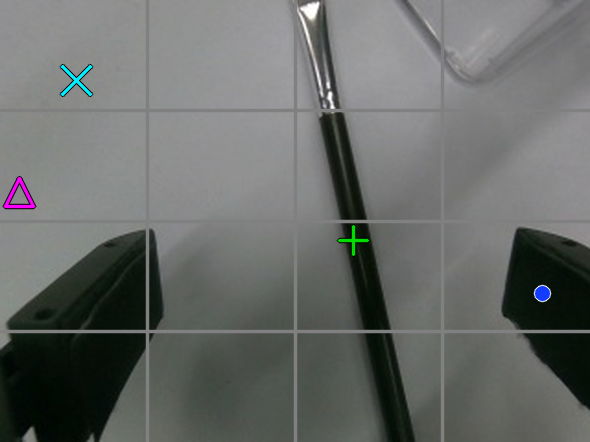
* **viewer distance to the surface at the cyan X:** 116 millimetres
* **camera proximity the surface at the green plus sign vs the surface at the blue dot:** The surface at the blue dot
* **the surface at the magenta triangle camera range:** 113 millimetres
